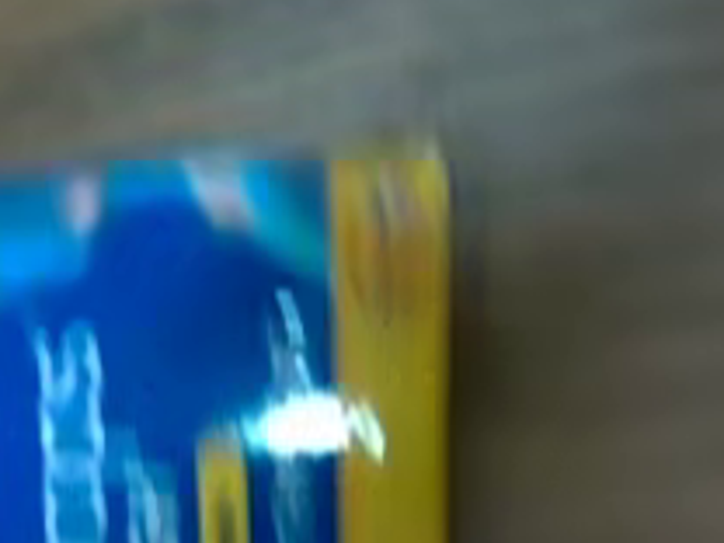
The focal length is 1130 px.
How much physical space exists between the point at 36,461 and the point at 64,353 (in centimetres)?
1.3

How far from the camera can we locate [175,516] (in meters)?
0.12

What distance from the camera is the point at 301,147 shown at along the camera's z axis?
156mm

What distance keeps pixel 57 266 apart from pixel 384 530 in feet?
0.15

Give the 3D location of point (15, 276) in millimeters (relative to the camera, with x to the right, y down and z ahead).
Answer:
(-39, 0, 124)

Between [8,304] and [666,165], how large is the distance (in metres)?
0.09

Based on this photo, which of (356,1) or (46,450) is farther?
(356,1)

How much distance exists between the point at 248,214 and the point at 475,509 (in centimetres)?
5.7

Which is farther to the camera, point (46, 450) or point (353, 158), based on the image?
point (353, 158)

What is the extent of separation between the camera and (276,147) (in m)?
0.16

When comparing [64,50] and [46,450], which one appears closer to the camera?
[46,450]

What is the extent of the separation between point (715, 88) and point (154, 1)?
0.07m

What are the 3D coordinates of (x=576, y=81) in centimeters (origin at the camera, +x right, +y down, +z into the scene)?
(2.6, -2.4, 15.5)

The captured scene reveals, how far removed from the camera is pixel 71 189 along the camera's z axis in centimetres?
12.6

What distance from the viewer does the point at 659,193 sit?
15.5 centimetres

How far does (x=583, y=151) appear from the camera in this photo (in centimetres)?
15.5

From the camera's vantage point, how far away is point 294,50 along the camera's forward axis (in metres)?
0.16

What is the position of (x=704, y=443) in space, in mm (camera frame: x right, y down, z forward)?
(43, 22, 155)

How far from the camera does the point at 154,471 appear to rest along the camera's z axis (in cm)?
12.3

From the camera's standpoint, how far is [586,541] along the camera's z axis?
156mm

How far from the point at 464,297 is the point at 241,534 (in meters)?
0.05
